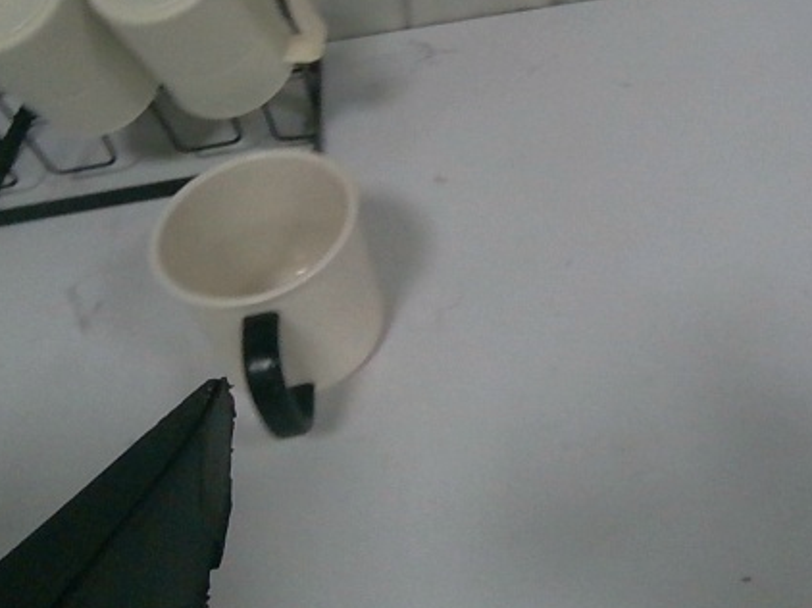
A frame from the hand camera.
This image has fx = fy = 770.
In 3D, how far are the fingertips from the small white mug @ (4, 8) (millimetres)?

about 367 mm

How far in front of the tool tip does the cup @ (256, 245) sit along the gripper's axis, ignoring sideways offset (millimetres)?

about 273 mm

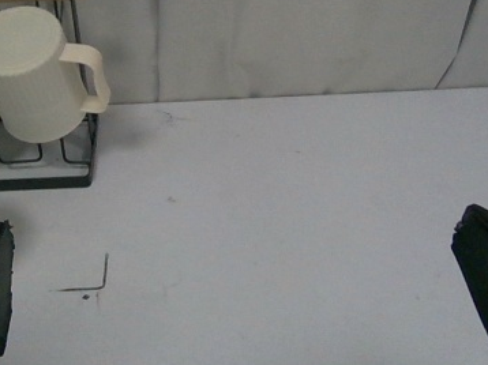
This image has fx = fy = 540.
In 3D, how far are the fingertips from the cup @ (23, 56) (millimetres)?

about 344 mm

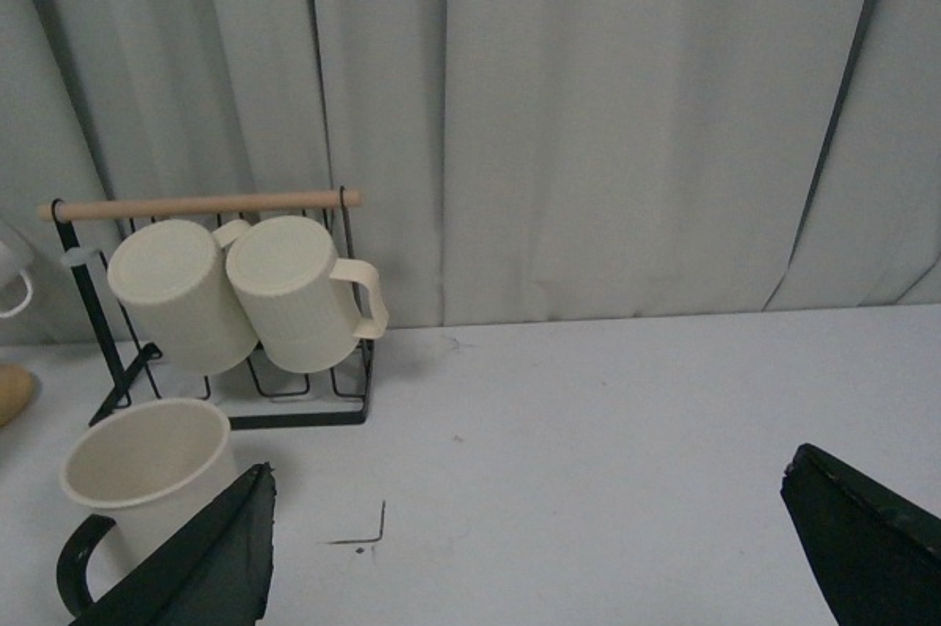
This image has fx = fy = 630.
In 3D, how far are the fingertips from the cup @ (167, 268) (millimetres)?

about 382 mm

